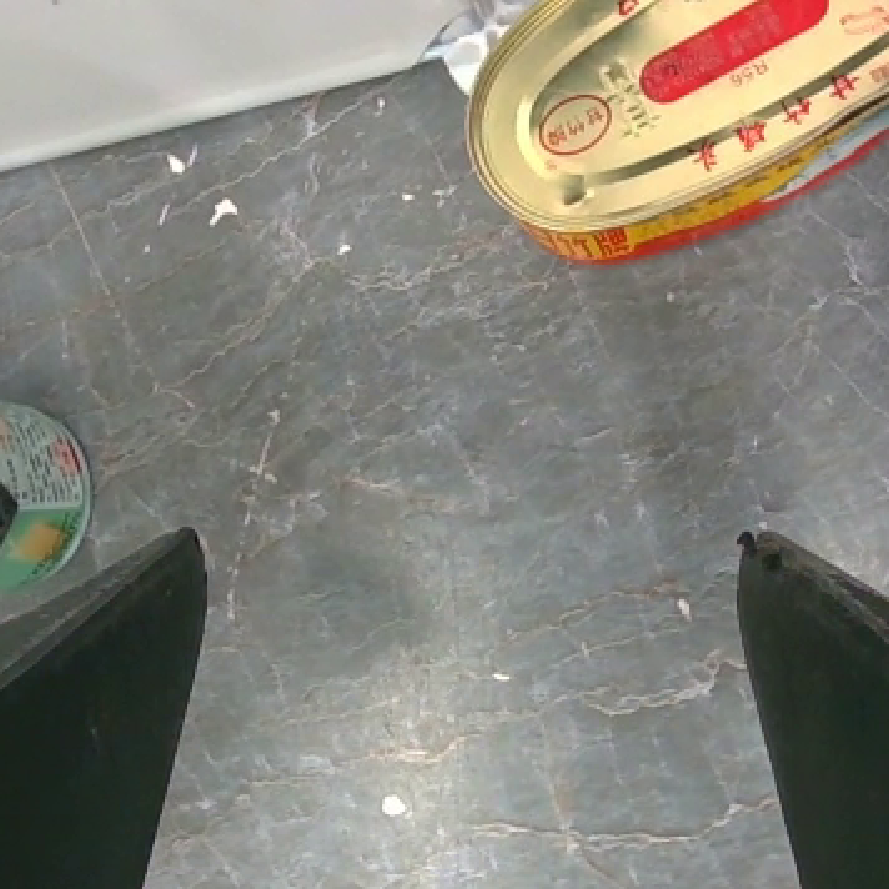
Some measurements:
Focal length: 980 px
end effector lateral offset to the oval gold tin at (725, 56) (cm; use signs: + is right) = 7
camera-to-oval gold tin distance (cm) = 25
